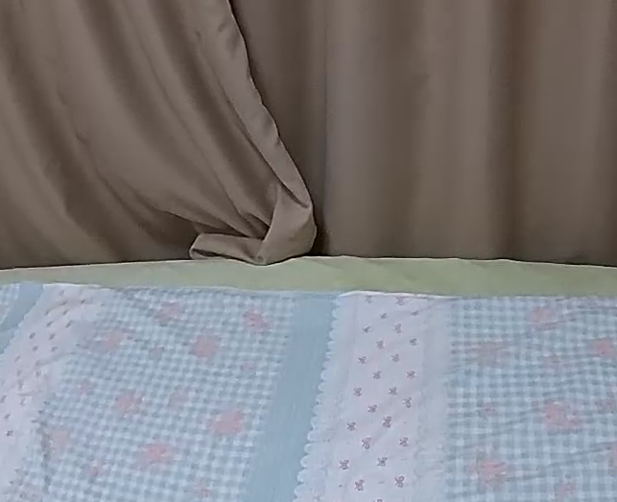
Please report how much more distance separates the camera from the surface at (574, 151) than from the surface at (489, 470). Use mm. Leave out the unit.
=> 268
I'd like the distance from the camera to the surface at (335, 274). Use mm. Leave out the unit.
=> 1026
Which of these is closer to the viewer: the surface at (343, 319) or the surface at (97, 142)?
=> surface at (343, 319)
